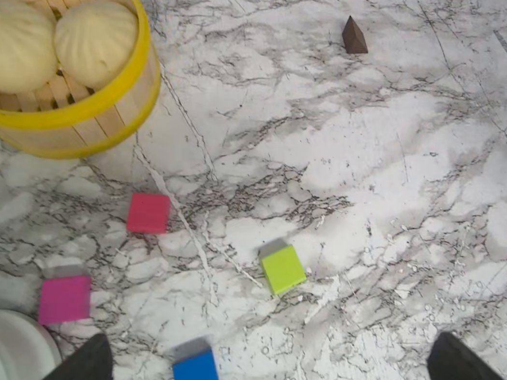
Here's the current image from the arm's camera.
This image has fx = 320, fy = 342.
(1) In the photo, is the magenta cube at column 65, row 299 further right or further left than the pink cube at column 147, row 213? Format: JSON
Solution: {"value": "left"}
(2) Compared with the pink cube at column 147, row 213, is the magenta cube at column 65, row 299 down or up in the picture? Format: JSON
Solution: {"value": "down"}
